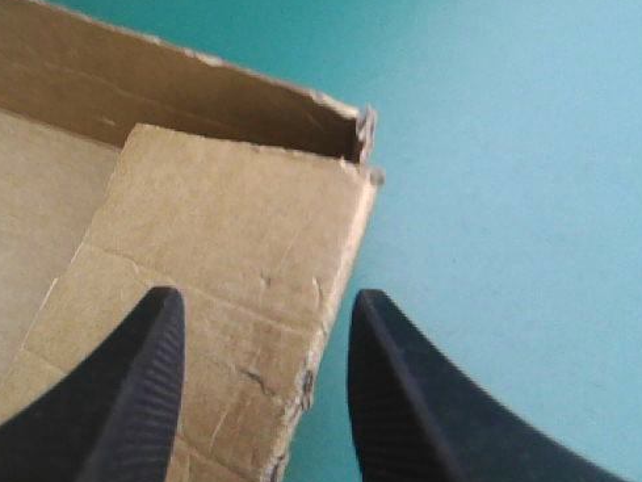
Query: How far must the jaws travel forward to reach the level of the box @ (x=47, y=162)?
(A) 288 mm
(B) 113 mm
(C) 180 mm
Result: (C)
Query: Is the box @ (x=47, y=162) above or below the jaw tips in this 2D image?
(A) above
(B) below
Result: (A)
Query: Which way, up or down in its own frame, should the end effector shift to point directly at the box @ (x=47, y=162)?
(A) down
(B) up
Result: (A)
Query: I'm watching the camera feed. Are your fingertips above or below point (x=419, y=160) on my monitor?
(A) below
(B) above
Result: (A)
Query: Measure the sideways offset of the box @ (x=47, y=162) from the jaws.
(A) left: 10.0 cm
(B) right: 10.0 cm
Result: (A)
